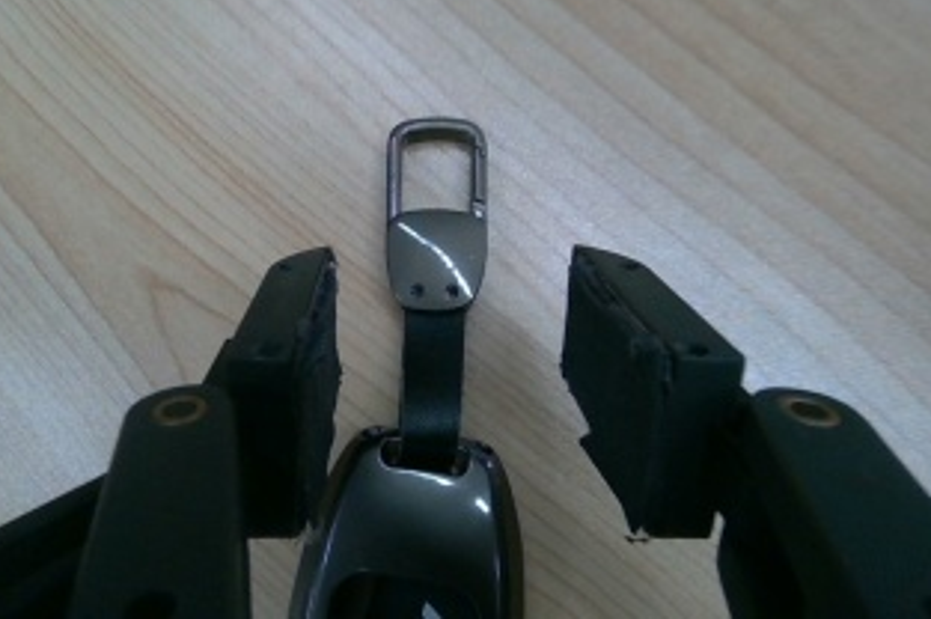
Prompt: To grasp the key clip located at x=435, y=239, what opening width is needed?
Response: 20 mm.

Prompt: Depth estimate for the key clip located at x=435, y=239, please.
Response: 131 mm.

